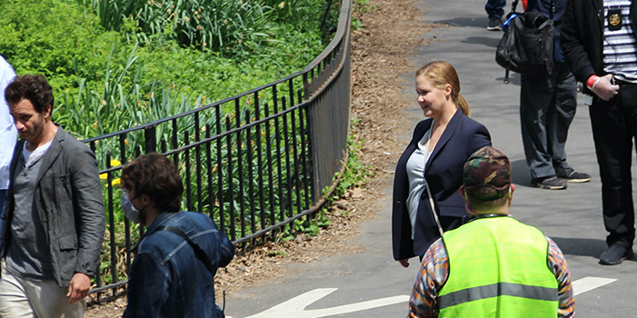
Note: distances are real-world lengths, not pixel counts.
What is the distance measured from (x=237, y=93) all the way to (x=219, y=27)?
4373 mm

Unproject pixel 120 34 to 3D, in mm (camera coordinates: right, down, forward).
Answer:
(-2041, -1278, 21243)

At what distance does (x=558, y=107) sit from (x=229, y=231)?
3.31 metres

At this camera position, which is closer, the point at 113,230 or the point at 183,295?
the point at 183,295

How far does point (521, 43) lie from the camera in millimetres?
15948

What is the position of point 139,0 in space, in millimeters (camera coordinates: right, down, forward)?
(-1948, -1725, 22428)

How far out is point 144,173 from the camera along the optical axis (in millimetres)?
7520

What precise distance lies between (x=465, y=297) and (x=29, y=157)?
3.66 metres

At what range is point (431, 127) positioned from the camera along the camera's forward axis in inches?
374

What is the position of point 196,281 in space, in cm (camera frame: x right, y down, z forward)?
(-44, 45, 751)

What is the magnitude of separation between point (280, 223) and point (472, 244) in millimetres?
9008

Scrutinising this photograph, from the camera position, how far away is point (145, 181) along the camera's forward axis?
7516 millimetres

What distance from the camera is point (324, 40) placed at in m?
26.2

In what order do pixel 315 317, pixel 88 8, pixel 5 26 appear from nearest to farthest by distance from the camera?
pixel 315 317 → pixel 5 26 → pixel 88 8

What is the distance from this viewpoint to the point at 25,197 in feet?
30.7

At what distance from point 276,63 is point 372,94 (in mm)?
1134

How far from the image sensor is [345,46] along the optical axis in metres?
19.3

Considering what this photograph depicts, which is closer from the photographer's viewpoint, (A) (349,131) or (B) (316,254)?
(B) (316,254)

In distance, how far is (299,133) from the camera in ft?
52.3

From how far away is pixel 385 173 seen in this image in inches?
727

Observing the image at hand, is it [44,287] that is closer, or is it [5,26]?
[44,287]

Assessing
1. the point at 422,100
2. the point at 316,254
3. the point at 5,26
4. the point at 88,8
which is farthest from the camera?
the point at 88,8

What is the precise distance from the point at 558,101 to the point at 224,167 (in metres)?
2.95
